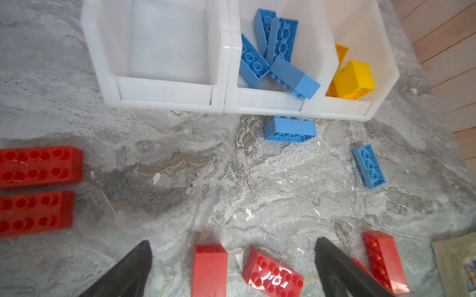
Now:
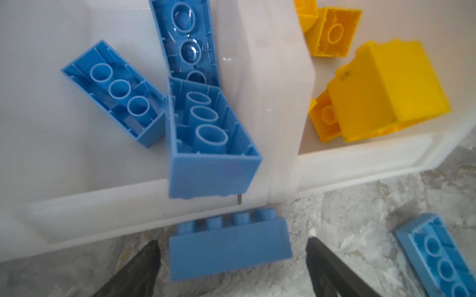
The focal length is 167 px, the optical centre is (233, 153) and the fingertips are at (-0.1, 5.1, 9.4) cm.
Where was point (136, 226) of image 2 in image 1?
[262, 108]
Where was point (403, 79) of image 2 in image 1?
[361, 74]
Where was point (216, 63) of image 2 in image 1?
[291, 55]
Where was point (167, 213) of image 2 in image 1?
[275, 107]
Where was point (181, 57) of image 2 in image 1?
[279, 49]
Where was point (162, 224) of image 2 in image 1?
[271, 111]
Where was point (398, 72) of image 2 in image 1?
[360, 72]
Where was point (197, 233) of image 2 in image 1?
[283, 118]
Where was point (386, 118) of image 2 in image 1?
[355, 86]
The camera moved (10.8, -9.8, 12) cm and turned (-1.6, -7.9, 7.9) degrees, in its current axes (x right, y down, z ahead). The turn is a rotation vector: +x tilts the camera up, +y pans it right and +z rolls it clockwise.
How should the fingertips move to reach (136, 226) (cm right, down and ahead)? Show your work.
Same point in image 1: (262, 108)
Lens distortion: small
With the camera's turn undone = (262, 108) rotated by (1.6, 7.9, -7.9) degrees = (280, 96)
Disparity in x = 280 - 136 = 144 px
Pixels from centre = 280 - 233 = 47 px
Depth = (focal length · move right - pixels from centre · move ahead) / disparity = (167 · 10.8 - 47 · 12) / 144 = (1803.6 - 564) / 144 = 1239.6 / 144 = 8.6 cm
Right of the camera ≈ -5.0 cm
Down from the camera ≈ 3.5 cm
From the fingertips = (right, down, depth) - fingertips = (-5.0, 3.5, 8.6) - (-0.1, 5.1, 9.4) = (-4.9, -1.6, -0.8) cm
Is that point where the fingertips would close? maybe
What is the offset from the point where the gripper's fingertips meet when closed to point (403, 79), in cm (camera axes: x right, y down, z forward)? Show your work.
Same point in image 1: (361, 74)
Lens distortion: small, but non-square pixels can throw off triangulation
Estimated depth ≈ 7.8 cm
Right of the camera ≈ 8.0 cm
Down from the camera ≈ -3.2 cm
From the fingertips = (right, down, depth) - fingertips = (8.0, -3.2, 7.8) - (-0.1, 5.1, 9.4) = (8.1, -8.3, -1.6) cm
Is that point where the fingertips would close? no
